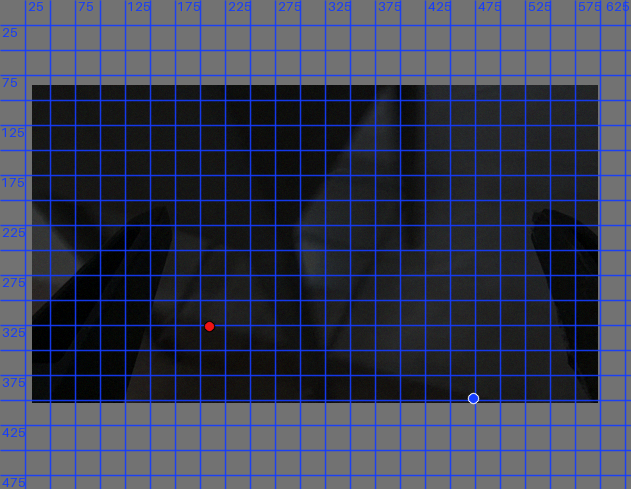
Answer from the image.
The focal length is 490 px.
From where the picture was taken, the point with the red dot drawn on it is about 100.3 centimeters away.
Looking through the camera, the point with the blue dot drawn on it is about 85.2 centimeters away.
